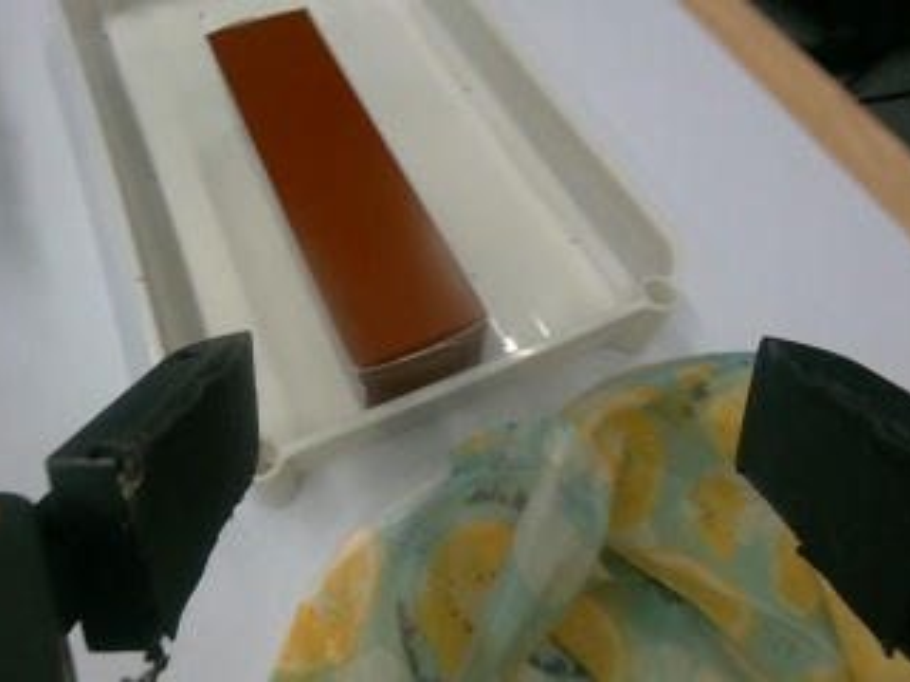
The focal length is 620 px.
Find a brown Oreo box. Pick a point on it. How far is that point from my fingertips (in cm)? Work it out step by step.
Where the fingertips would meet: pixel (485, 376), depth ≈ 11.2 cm
Brown Oreo box: pixel (402, 305), depth ≈ 20.8 cm
Forward = object depth − fingertip depth = 20.8 − 11.2 = 9.6 cm
Right of the fingertips ≈ -2.0 cm
Down from the fingertips ≈ -1.8 cm
Total distance = √(forward² + right² + down²) = √(9.6² + (-2.0)² + (-1.8)²) = 10.0 cm
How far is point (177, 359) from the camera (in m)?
0.08
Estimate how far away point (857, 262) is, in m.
0.31
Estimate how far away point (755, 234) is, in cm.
31.2
